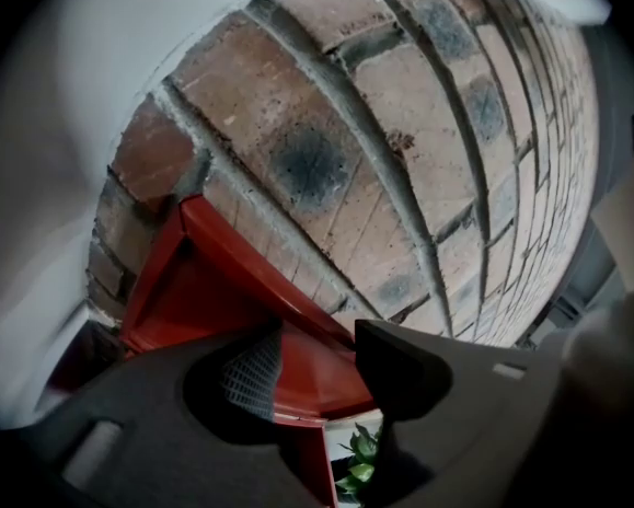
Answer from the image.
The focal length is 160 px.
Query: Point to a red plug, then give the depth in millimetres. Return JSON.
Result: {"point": null, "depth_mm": null}
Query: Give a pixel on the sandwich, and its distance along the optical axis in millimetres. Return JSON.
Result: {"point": null, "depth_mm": null}
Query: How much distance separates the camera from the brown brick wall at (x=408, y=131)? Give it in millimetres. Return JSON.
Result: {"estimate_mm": 65}
